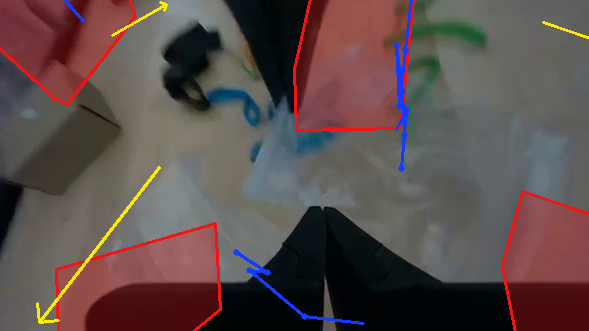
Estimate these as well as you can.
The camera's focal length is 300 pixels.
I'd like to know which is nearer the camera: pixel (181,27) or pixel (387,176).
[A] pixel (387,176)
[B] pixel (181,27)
[A]
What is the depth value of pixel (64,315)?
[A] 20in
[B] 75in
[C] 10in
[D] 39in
[C]
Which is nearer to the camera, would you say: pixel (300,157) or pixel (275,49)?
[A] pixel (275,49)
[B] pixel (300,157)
[A]
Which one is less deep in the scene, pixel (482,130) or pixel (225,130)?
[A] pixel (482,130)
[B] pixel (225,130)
[A]
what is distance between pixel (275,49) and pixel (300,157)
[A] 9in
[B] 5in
[B]
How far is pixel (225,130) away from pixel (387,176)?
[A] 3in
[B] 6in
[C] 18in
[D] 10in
[B]
